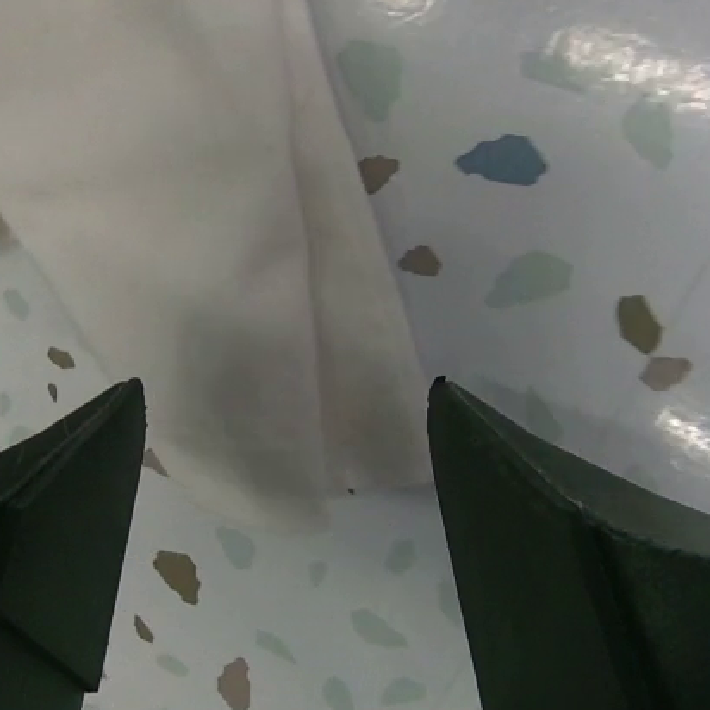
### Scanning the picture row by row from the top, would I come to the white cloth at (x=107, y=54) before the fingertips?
Yes

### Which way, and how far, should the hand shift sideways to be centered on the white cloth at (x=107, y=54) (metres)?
0.048 m to the left

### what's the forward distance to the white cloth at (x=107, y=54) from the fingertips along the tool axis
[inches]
About 3.5 in

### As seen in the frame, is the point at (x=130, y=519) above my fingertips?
No

